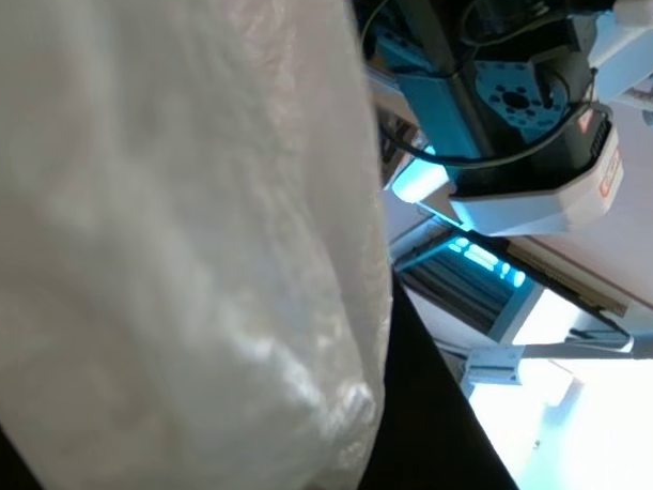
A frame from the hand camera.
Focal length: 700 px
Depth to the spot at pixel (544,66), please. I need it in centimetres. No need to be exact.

41 cm

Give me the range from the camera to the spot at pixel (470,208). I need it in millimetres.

563 mm

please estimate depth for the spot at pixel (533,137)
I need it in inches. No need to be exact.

18 in

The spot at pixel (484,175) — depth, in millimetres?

537 mm

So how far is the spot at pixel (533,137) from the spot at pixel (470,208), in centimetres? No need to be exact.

10 cm

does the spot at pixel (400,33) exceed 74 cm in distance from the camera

no

